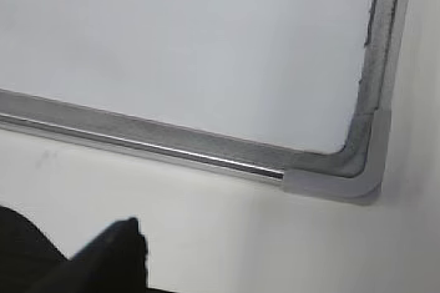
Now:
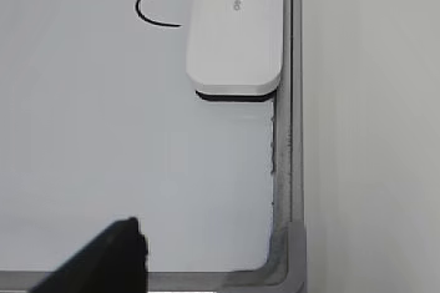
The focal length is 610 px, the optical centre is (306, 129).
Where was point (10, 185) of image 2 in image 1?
[74, 2]
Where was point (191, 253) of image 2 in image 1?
[262, 121]
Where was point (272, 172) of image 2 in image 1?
[365, 44]
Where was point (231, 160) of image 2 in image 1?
[320, 20]
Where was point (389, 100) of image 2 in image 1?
out of view
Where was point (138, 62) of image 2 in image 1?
out of view
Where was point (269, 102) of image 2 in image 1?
out of view
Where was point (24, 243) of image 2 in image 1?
[85, 74]
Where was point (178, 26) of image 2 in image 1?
out of view
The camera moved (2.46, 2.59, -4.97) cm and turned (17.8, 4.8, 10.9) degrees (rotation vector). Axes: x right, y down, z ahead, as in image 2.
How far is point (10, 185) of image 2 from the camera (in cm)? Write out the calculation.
Match in image 1: (74, 2)
Lens distortion: small
With the camera's turn undone = (74, 2) rotated by (-17.8, -4.8, -10.9) degrees = (12, 244)
Disparity in y = 244 − 185 = 59 px
Pixels from centre = 244 − 129 = 115 px
Depth = (focal length × move down − pixels from centre × move ahead) ÷ disparity = (610 × 2.59 − 115 × (-4.97)) ÷ 59 = (1579.9 − (-571.55)) ÷ 59 = 2151.45 ÷ 59 = 36.5 cm
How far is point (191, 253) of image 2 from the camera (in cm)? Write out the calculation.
Match in image 1: (262, 121)
Lens distortion: small
With the camera's turn undone = (262, 121) rotated by (-17.8, -4.8, -10.9) degrees = (225, 330)
Disparity in y = 330 − 253 = 77 px
Pixels from centre = 330 − 129 = 201 px
Depth = (focal length × move down − pixels from centre × move ahead) ÷ disparity = (610 × 2.59 − 201 × (-4.97)) ÷ 77 = (1579.9 − (-998.97)) ÷ 77 = 2578.87 ÷ 77 = 33.5 cm
